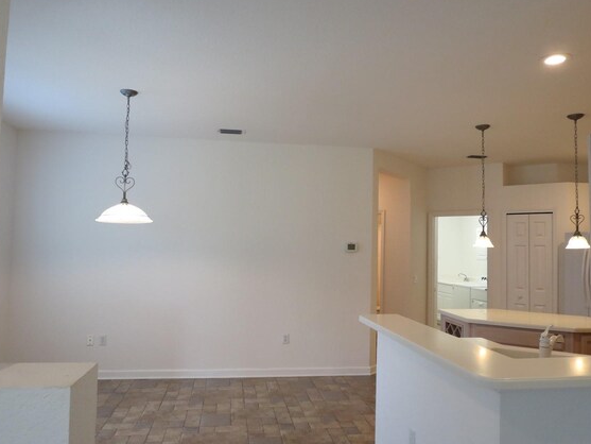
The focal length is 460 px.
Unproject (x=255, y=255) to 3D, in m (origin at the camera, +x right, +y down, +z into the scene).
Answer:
(-0.50, 0.42, 5.70)

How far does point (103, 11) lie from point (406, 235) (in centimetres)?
536

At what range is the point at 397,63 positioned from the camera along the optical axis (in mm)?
3168

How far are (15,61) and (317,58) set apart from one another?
2216 millimetres

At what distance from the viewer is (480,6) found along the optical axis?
2393mm

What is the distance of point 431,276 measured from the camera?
7.21 metres

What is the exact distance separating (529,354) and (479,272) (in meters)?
6.40

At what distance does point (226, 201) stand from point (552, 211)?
4.52m

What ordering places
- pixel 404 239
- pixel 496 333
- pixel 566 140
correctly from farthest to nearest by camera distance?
pixel 404 239, pixel 566 140, pixel 496 333

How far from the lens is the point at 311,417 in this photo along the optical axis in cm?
422

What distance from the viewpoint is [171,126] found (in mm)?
5120

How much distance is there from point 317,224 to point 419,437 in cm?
353

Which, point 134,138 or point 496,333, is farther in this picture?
point 134,138

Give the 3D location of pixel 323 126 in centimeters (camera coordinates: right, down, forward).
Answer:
(30, -103, 492)

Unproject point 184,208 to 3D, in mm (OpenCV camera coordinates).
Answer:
(-1368, -163, 5630)

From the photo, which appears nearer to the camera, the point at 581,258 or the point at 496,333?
the point at 496,333

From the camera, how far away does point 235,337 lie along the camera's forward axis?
5622mm

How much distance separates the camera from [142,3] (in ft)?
8.17

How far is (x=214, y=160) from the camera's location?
18.7 ft

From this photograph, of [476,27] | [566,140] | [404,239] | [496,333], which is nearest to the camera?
[476,27]

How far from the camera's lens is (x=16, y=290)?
5361 millimetres

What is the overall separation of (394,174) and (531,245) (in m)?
2.22

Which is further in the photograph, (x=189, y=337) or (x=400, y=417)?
(x=189, y=337)
